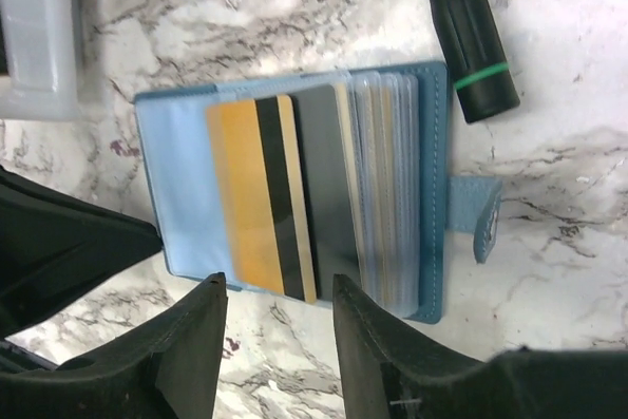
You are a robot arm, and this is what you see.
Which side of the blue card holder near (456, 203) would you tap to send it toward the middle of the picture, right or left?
Right
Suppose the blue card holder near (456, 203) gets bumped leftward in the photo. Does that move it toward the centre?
Yes
